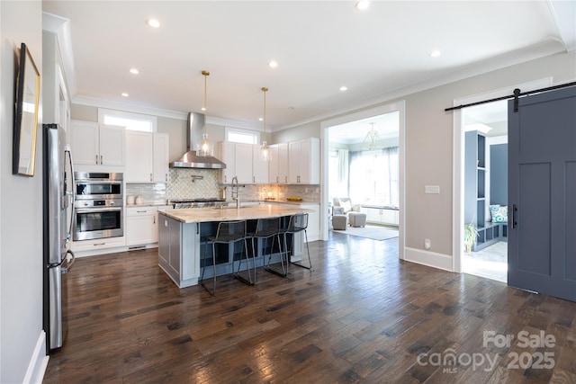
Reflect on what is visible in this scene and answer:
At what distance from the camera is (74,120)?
4648 millimetres

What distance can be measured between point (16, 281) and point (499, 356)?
10.5ft

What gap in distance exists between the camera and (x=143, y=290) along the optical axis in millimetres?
3328

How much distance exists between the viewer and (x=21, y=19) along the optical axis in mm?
1519

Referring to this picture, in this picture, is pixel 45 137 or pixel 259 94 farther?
pixel 259 94

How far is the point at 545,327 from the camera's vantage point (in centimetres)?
248

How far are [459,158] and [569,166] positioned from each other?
1.13m

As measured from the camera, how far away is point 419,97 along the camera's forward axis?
437 centimetres

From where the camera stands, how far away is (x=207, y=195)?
6.75m

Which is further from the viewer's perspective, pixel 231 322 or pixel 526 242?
pixel 526 242

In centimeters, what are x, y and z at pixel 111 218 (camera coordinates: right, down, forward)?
(-320, 49, 496)

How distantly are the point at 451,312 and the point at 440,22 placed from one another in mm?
2925

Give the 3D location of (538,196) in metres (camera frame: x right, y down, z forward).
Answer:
(2.96, 0.05, 3.23)

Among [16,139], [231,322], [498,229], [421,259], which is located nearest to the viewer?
[16,139]

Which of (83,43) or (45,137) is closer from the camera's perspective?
(45,137)

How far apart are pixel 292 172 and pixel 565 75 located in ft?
15.7

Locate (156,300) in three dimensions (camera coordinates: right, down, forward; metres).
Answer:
(-1.46, 1.20, 3.03)

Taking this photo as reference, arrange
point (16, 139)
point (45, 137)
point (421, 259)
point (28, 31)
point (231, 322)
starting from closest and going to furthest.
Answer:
point (16, 139) < point (28, 31) < point (45, 137) < point (231, 322) < point (421, 259)

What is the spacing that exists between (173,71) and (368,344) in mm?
4117

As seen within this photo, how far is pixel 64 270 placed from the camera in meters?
2.22

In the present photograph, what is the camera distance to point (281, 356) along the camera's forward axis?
6.75ft

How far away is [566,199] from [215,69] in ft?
15.0

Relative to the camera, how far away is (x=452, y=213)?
4.02 metres
